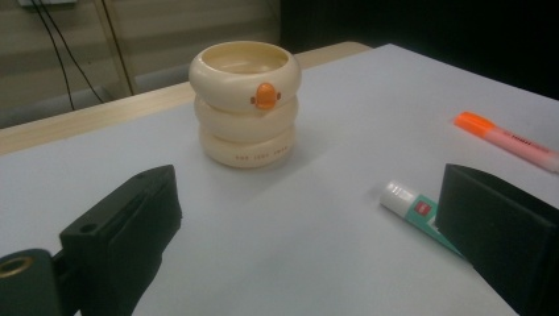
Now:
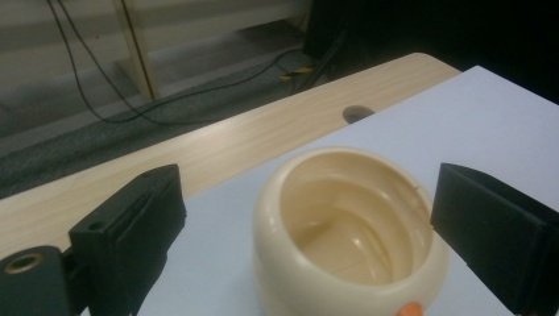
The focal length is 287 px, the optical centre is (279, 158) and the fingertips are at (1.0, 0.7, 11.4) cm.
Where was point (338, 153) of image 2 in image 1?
[241, 43]
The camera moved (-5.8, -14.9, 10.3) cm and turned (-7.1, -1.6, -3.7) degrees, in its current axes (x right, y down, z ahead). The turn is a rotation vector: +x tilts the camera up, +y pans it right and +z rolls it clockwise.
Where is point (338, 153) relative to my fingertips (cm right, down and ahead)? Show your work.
Same point in image 1: (241, 43)
Lens distortion: small
Without the rotation = (241, 43) rotated by (7.1, 1.6, 3.7) degrees = (256, -2)
Shift in y = -2 − 153 = -155 px
Pixels from centre = -2 − 158 = -160 px
Depth = (focal length × move down − pixels from centre × move ahead) ÷ shift = (287 × (-14.9) − (-160) × 10.3) ÷ (-155) = (-4276.3 − (-1648)) ÷ (-155) = -2628.3 ÷ (-155) = 17.0 cm
Right of the camera = (x − centre x) × depth ÷ focal length = (338 − 279) × 17.0 ÷ 287 = 3.5 cm
Down from the camera = (y − centre y) × depth ÷ focal length = (153 − 158) × 17.0 ÷ 287 = -0.3 cm
From the fingertips = (right, down, depth) − fingertips = (3.5, -0.3, 17.0) − (1.0, 0.7, 11.4) = (2.5, -1.0, 5.6) cm
Would closing now pinch that exact spot? no
